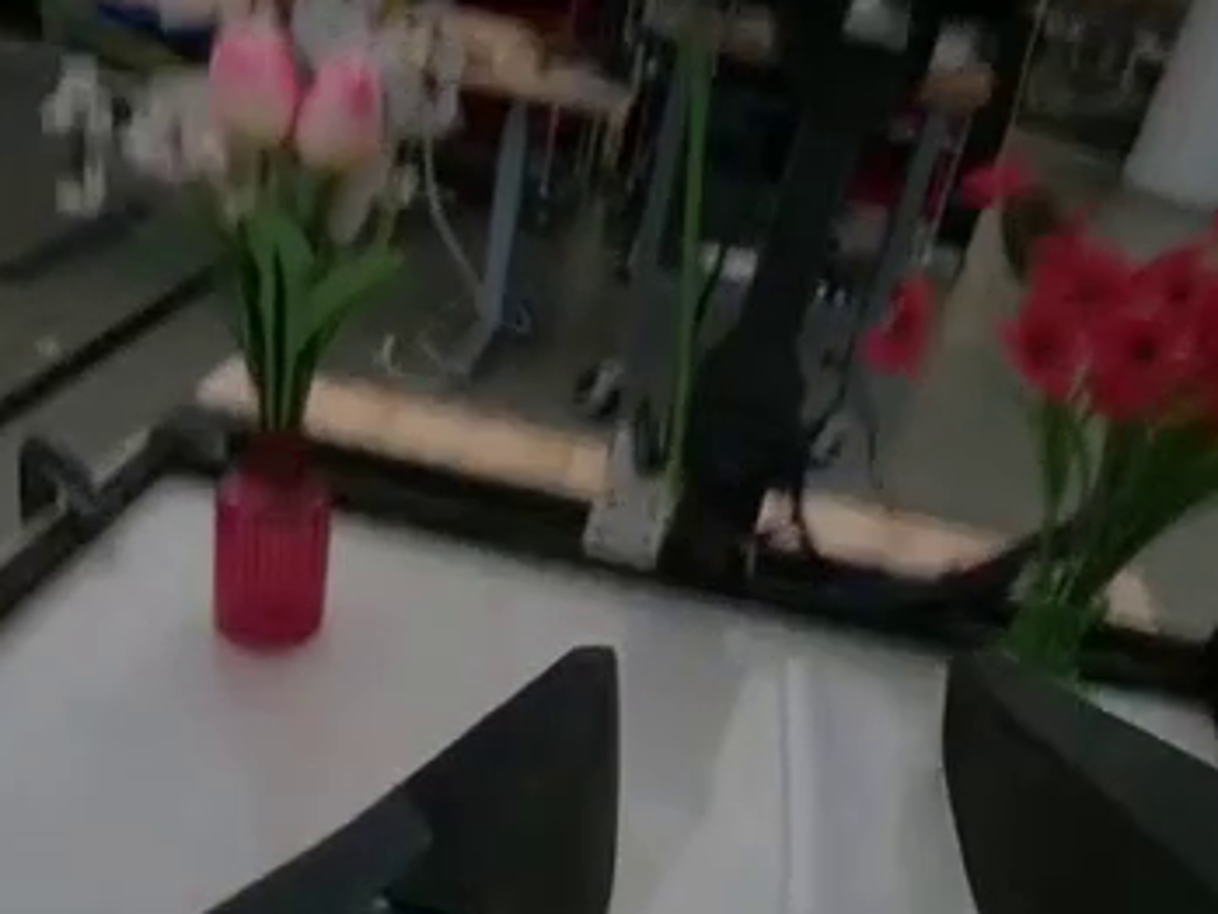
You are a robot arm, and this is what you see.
Question: Someone directly behind the camera, looking where it looks, wants to face the red vase. Should they turn right or left?
Answer: Left

Question: Which half of the photo should I crop off to keep the red vase, right or left?
Answer: Right

